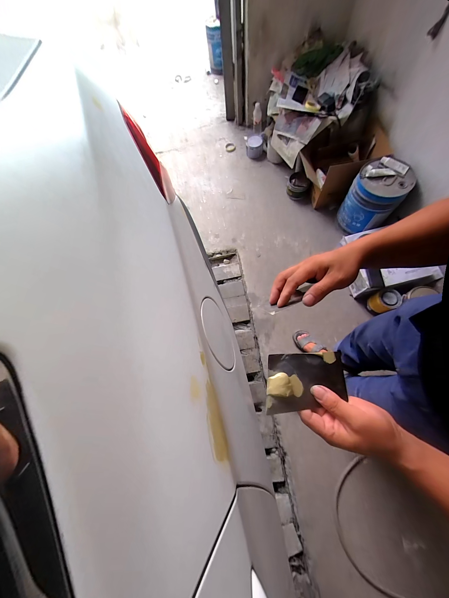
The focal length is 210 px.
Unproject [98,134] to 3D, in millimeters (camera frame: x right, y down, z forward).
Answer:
(-194, -254, 323)

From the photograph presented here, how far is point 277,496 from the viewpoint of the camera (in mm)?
1051

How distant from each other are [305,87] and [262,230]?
38.94 inches

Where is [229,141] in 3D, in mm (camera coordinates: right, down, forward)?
(45, -1419, 1896)

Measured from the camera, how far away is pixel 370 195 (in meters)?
1.140

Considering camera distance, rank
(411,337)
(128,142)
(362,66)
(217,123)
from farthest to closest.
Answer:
(217,123)
(362,66)
(411,337)
(128,142)

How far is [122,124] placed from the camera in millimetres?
387

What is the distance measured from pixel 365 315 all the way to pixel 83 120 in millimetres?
1329

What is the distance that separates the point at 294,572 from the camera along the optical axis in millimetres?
942

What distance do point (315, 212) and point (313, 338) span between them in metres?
0.937

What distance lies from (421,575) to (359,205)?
1.703 metres

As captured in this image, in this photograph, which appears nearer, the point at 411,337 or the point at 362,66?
the point at 411,337

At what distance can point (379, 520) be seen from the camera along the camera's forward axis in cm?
91.6

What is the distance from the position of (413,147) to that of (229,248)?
3.670 ft

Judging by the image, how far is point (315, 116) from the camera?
4.298 ft

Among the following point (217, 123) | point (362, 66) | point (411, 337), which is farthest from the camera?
point (217, 123)

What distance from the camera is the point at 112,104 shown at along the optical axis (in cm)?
39.0

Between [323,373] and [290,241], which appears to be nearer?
[323,373]

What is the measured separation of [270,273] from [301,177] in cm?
71.3

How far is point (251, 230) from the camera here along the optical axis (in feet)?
5.183

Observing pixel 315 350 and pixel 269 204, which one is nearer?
pixel 315 350

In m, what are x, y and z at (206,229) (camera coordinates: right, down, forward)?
(-0.131, -0.515, 1.567)

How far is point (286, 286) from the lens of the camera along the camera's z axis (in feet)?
1.074
